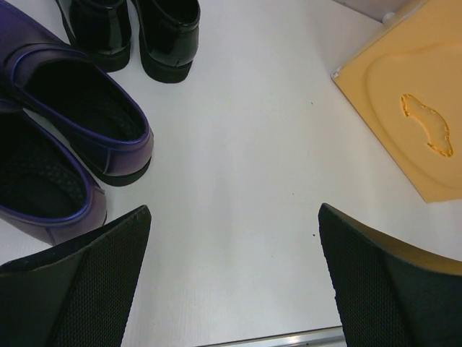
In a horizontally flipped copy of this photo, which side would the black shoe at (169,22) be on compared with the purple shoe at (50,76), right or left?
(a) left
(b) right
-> a
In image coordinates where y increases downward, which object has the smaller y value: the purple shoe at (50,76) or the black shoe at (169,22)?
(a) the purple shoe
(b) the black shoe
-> b
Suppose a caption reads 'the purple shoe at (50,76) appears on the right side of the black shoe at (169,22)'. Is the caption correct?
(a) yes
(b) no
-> b
